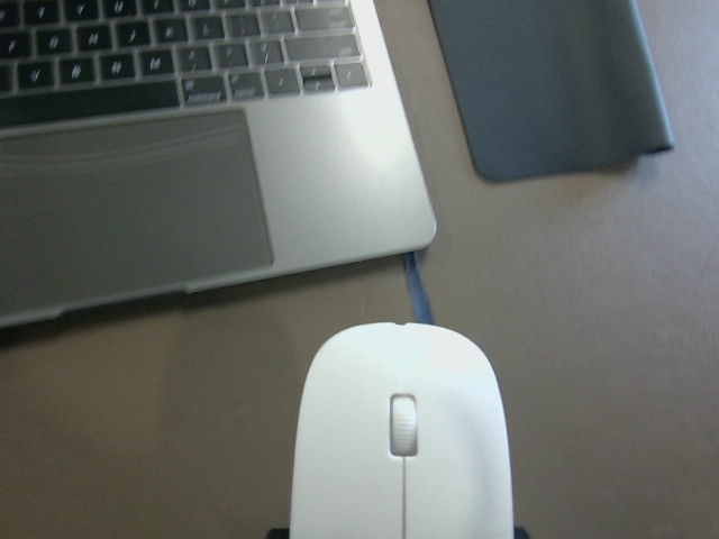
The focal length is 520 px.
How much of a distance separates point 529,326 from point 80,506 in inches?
8.57

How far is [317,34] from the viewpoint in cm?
28.6

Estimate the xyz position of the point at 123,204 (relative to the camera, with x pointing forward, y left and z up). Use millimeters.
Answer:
(247, 112, 32)

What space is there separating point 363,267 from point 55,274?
14.1 centimetres

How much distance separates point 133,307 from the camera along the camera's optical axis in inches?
9.44

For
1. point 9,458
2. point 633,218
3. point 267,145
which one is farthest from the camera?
point 633,218

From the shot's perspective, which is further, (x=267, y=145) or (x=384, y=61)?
(x=384, y=61)

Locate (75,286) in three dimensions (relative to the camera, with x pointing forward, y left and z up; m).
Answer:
(0.234, 0.127, -0.006)

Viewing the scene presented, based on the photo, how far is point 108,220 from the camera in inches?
9.59

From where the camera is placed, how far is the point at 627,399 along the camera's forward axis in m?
0.26

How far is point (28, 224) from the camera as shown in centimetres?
23.7

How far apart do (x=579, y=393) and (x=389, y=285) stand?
0.353ft

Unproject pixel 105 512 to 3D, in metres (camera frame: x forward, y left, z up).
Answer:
(0.216, 0.106, -0.100)

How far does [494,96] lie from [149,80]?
0.19 metres

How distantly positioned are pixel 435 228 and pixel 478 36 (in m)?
0.13

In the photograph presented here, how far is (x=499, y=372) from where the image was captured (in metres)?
0.25

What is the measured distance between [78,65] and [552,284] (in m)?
0.27

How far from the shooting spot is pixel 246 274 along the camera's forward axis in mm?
247

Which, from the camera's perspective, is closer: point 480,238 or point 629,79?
point 480,238

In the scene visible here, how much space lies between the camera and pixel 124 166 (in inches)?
9.91

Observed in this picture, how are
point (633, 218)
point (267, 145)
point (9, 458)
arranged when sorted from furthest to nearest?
point (633, 218) > point (267, 145) > point (9, 458)

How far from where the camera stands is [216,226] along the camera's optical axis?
25.1 cm

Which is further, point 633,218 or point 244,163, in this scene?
point 633,218
